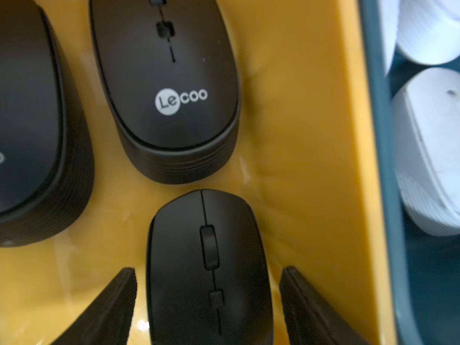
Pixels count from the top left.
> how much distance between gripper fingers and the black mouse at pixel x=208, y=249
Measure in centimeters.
1.9
